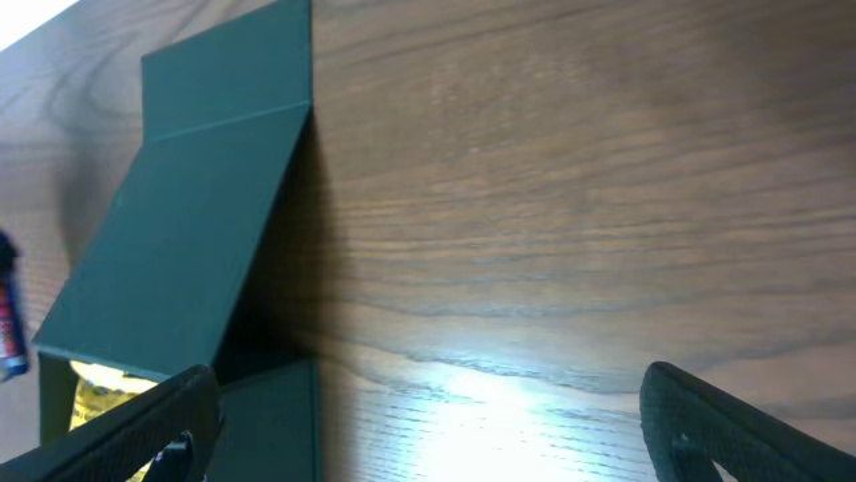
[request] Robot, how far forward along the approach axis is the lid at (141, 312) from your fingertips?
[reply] Close to 5.9 inches.
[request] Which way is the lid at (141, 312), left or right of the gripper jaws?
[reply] Should be left.
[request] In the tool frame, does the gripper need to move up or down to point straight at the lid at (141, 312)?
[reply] You'd move down.
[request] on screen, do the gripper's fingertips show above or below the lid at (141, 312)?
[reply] In the photo, the gripper's fingertips are below the lid at (141, 312).
